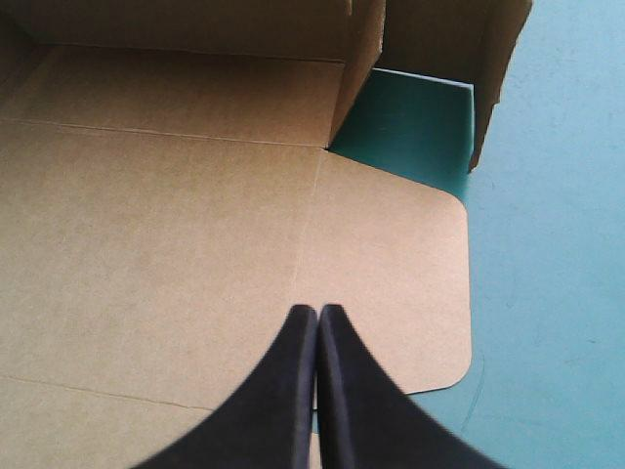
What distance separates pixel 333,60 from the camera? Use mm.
390
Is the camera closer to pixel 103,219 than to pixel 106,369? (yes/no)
No
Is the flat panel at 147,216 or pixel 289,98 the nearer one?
flat panel at 147,216
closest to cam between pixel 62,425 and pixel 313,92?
pixel 62,425
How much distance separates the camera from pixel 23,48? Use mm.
409
